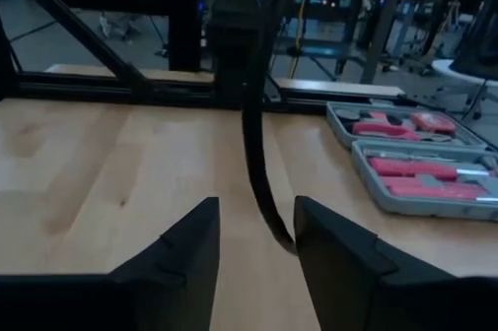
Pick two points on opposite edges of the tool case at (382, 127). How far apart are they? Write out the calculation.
True size ≈ 21.6 cm
Opposite edges: (329, 124), (471, 132)
Apparent size = sqrt((471 - 329)^2 + (132 - 124)^2) = 142 px
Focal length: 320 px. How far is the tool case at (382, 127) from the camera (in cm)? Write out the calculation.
Depth = focal length * true size / apparent size = 320 * 21.6 / 142 = 48.7 cm
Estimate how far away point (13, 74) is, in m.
0.489
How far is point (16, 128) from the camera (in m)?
0.418
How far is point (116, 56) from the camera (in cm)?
48.2
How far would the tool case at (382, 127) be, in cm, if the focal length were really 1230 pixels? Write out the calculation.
Depth = focal length * true size / apparent size = 1230 * 21.6 / 142 = 187.1 cm
